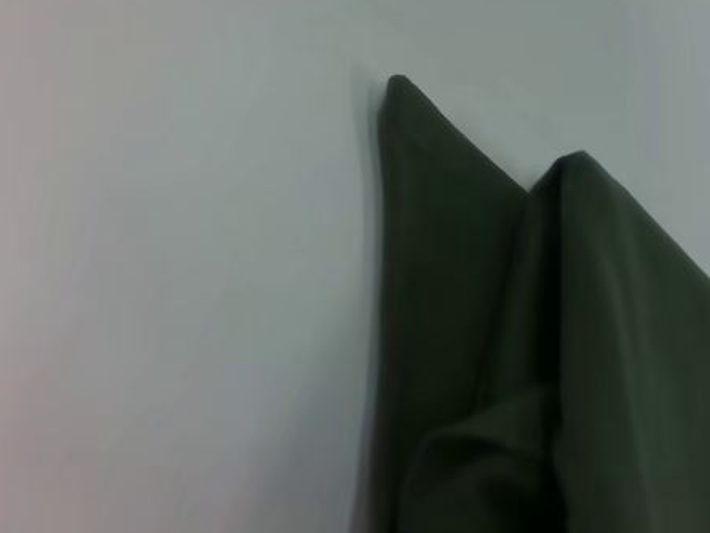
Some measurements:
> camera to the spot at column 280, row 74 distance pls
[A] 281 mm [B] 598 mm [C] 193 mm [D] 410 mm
A
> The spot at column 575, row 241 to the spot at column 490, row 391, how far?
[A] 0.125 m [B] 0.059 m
B
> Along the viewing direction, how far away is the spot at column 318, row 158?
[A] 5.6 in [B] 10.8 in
B
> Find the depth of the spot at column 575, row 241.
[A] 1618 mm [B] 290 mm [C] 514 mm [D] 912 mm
B
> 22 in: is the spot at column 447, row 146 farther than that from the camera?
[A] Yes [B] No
B
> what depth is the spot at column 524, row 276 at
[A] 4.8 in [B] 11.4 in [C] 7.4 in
B
